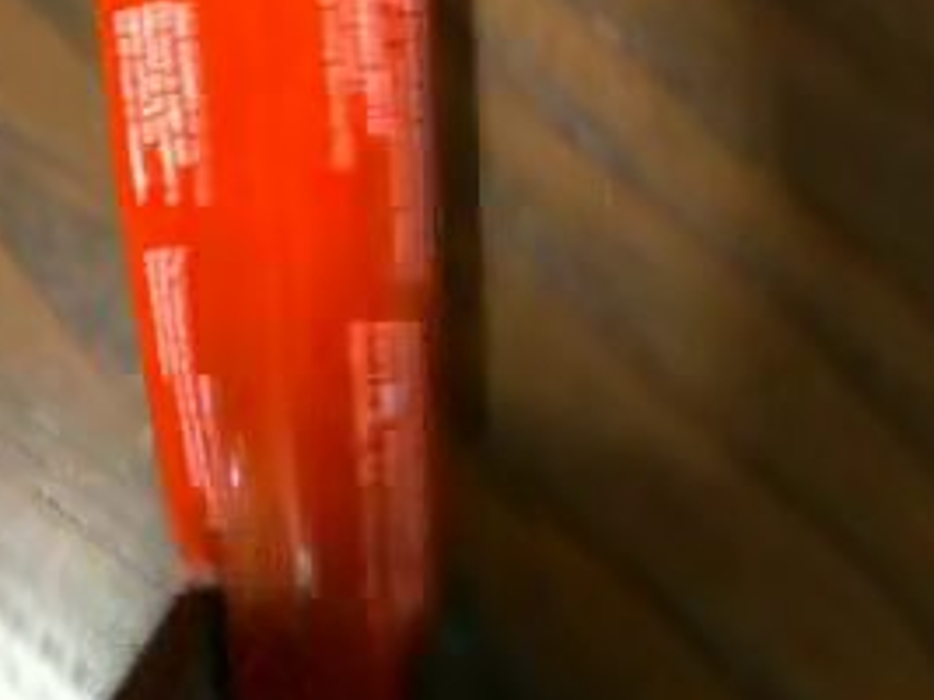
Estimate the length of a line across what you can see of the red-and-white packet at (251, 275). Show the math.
True size ≈ 2.4 cm
Edge pixels: (129, 282), (436, 265)
Size in pixels = √((436 − 129)² + (282 − 265)²) = 307 px
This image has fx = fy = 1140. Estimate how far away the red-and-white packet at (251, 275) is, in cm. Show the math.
Depth = focal length × true size / size in pixels = 1140 × 2.4 / 307 = 8.9 cm
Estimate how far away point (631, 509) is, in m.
0.10
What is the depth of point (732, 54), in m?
0.10
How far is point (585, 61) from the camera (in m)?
0.10
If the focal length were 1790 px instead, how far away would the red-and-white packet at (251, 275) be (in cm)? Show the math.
Depth = focal length × true size / size in pixels = 1790 × 2.4 / 307 = 14.0 cm
